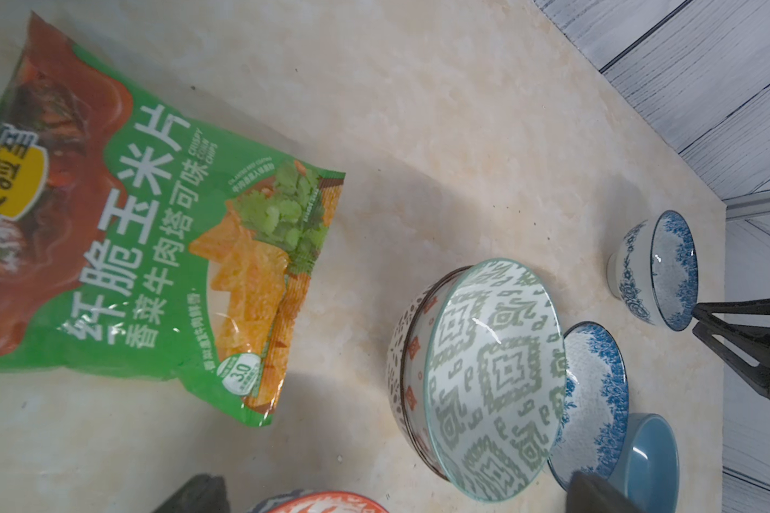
the green snack bag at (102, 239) forward separation from the jaw tips along the tool axis:
6.2 centimetres
the green snack bag L/R of the jaws:
Left
fingers-to-green snack bag vertical offset, tool frame:
3.9 centimetres up
